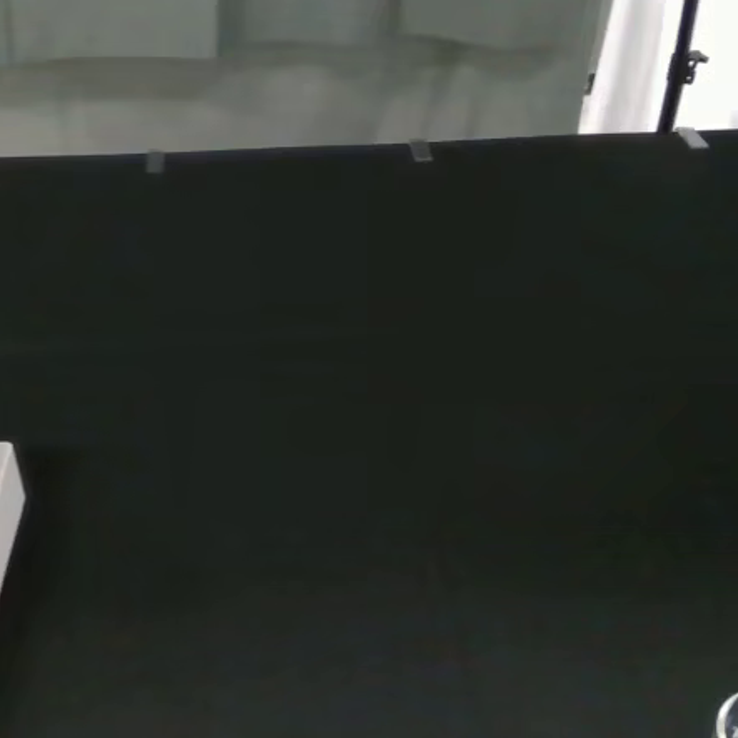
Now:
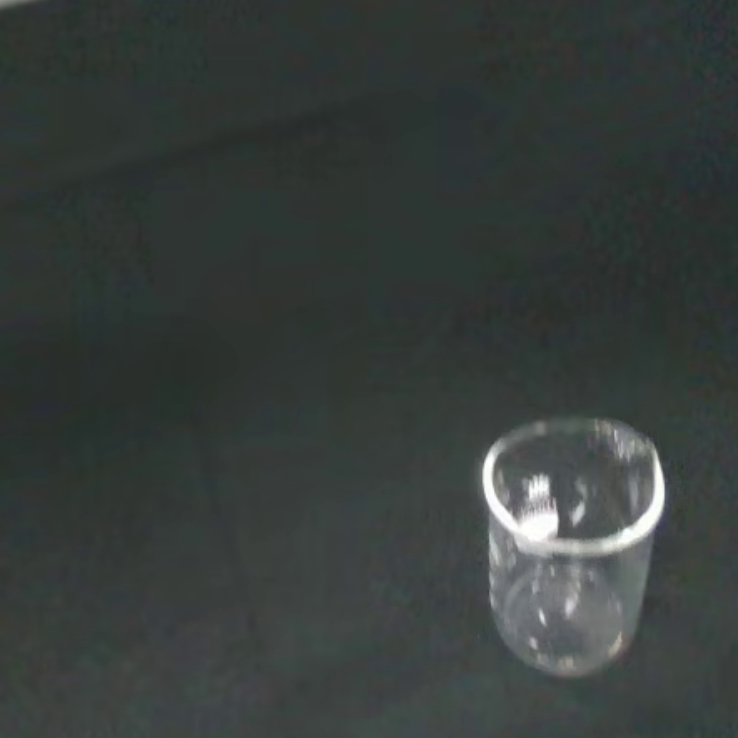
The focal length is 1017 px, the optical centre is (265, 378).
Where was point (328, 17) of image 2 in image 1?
[571, 241]
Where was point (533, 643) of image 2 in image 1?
out of view
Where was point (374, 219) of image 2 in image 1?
[604, 444]
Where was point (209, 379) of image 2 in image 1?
[463, 551]
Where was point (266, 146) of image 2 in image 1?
[514, 350]
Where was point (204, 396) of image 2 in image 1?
[459, 564]
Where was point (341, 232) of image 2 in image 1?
[575, 448]
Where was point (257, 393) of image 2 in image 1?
[502, 573]
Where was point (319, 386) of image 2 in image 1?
[553, 581]
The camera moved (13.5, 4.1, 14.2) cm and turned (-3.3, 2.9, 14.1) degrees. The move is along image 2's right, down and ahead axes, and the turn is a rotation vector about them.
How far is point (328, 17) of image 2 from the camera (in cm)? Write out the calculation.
Same point in image 1: (571, 241)
Lens distortion: small
With the camera's turn undone = (571, 241) rotated by (3.3, -2.9, -14.1) degrees = (470, 119)
Disparity in x = 470 - 328 = 142 px
Pixels from centre = 470 - 265 = 205 px
Depth = (focal length × move right - pixels from centre × move ahead) / disparity = (1017 × 13.5 - 205 × 14.2) / 142 = (13729.5 - 2911) / 142 = 10818.5 / 142 = 76.2 cm
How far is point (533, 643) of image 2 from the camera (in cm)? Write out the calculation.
Same point in image 1: out of view, so can't triangulate
Depth ≈ 35.2 cm
